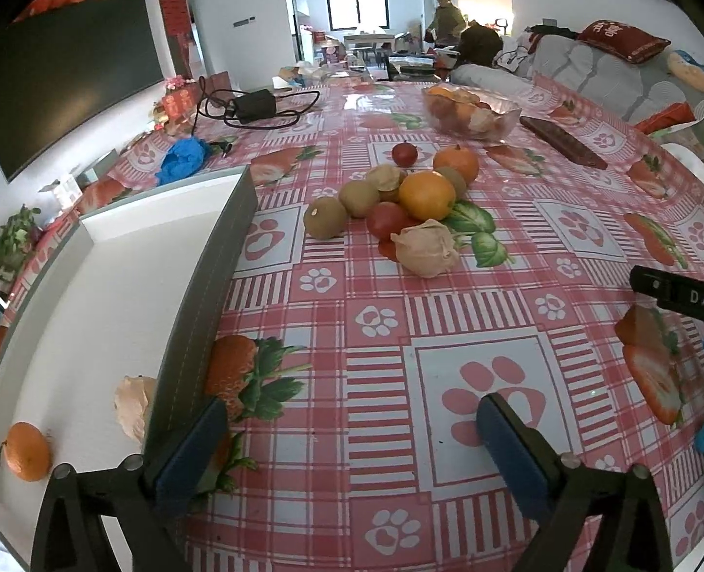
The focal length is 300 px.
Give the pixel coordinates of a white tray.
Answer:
[90,292]

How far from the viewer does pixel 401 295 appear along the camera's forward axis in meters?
0.152

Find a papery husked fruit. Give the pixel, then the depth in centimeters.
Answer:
(426, 248), 14.4 centimeters

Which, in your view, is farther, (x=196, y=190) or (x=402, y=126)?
(x=402, y=126)

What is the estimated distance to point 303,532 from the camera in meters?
0.080

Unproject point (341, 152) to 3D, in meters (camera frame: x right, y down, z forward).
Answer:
(-0.010, -0.135, 0.282)

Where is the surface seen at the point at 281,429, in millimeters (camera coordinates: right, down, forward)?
(-29, 57, 109)

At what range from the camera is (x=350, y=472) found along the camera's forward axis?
0.095m

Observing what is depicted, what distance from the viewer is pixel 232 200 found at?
0.171 m

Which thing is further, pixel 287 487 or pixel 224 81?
pixel 224 81

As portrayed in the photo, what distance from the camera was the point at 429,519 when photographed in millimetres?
80

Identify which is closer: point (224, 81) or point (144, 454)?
point (144, 454)

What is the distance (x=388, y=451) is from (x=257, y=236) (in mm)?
159

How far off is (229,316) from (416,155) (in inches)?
7.98

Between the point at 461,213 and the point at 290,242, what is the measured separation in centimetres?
11.9

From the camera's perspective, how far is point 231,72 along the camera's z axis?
343.9cm

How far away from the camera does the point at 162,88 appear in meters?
1.984

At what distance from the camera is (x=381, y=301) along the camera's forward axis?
150 millimetres

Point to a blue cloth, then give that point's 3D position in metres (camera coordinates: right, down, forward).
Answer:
[181,154], at (-0.221, -0.178, 0.320)

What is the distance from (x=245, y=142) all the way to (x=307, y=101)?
0.211 meters

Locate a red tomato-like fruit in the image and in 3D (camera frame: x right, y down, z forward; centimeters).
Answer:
(388, 218), at (2.1, -3.9, 17.2)
